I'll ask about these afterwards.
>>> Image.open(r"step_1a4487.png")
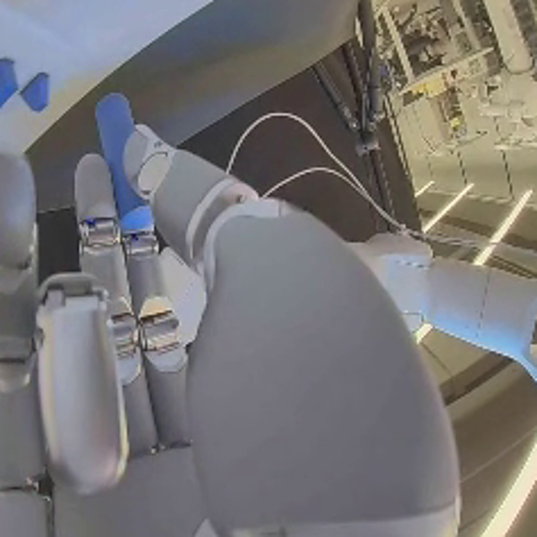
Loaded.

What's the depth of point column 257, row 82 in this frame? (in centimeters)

53.3 centimetres.

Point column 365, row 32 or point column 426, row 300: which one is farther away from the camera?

Point column 365, row 32.

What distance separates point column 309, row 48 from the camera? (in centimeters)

49.9 centimetres.

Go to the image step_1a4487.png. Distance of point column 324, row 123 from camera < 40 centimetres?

No.

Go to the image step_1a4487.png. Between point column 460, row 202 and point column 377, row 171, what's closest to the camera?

Point column 377, row 171.

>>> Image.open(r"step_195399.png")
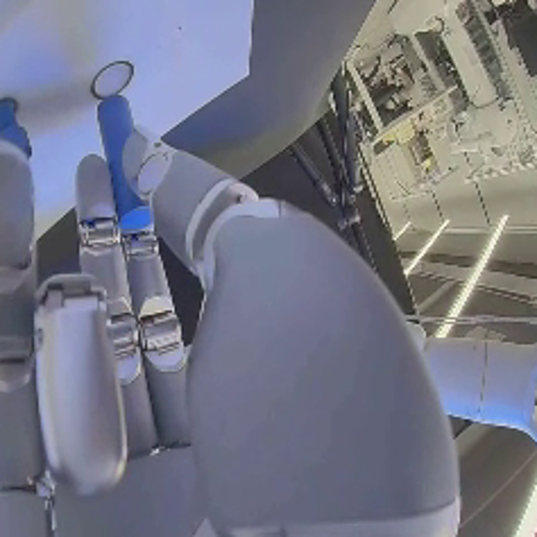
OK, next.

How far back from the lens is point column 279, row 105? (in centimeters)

35.4 centimetres.

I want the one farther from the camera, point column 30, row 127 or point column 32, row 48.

Point column 30, row 127.

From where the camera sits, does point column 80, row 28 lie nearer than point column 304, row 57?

Yes.

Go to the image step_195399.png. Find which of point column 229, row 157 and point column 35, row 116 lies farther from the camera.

Point column 229, row 157.

